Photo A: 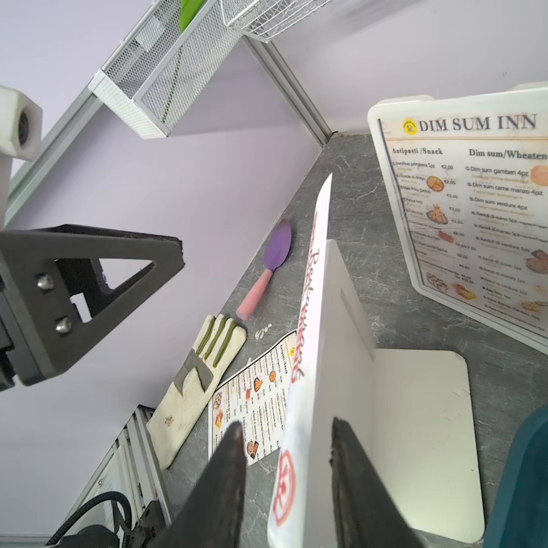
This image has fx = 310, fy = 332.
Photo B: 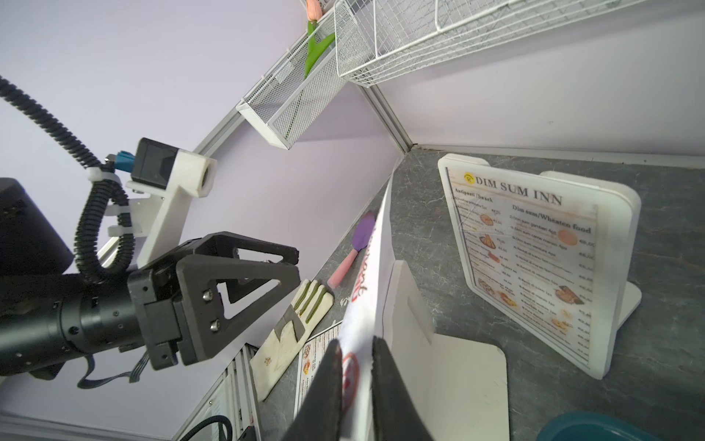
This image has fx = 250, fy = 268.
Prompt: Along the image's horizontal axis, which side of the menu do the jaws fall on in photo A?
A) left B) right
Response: A

